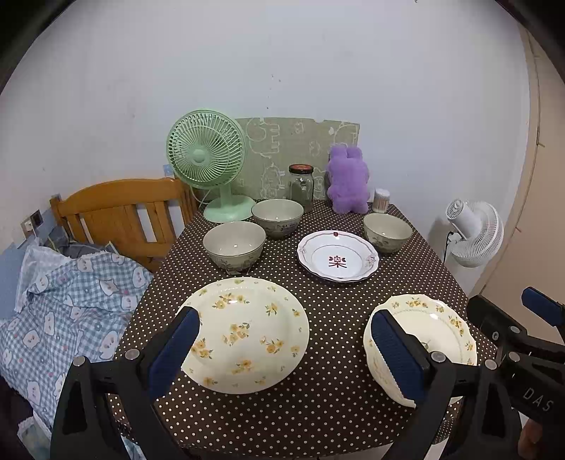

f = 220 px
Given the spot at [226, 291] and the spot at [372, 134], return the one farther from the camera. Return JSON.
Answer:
{"value": "spot at [372, 134]"}
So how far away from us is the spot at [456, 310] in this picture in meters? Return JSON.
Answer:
{"value_m": 0.339}
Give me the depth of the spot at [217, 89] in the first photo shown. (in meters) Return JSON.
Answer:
{"value_m": 0.532}
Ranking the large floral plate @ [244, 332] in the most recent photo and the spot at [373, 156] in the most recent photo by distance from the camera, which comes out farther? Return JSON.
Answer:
{"value": "spot at [373, 156] in the most recent photo"}
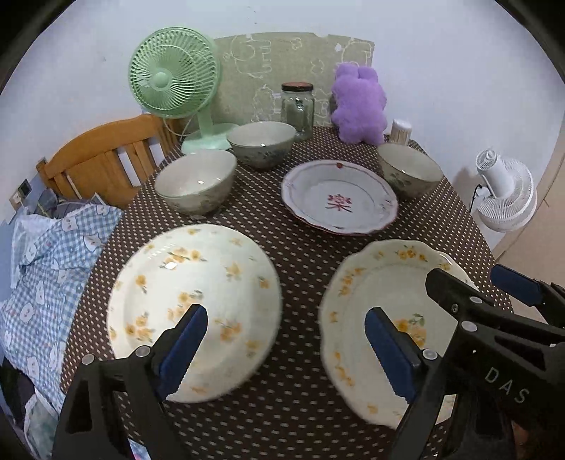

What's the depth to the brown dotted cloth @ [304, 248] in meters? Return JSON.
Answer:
{"value_m": 0.282}
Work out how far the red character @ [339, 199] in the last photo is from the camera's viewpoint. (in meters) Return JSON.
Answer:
{"value_m": 0.336}
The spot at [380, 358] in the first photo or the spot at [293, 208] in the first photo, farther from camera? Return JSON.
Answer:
{"value": "spot at [293, 208] in the first photo"}
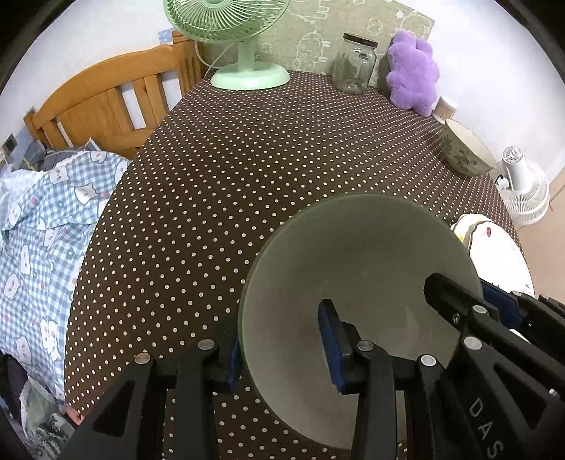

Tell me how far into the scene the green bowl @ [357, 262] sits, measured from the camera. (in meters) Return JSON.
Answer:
{"value_m": 0.121}
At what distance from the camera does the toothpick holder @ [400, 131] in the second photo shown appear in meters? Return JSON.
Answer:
{"value_m": 0.446}
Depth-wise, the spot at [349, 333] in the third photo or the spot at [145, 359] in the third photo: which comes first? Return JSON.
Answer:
{"value": "spot at [145, 359] in the third photo"}
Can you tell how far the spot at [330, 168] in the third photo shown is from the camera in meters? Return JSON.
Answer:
{"value_m": 0.246}
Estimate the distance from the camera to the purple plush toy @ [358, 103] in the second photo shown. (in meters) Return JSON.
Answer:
{"value_m": 0.410}
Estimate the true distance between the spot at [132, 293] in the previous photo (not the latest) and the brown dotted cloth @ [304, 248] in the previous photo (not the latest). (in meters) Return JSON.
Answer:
{"value_m": 0.227}
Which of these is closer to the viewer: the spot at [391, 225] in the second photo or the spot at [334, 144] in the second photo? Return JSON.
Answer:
{"value": "spot at [391, 225] in the second photo"}
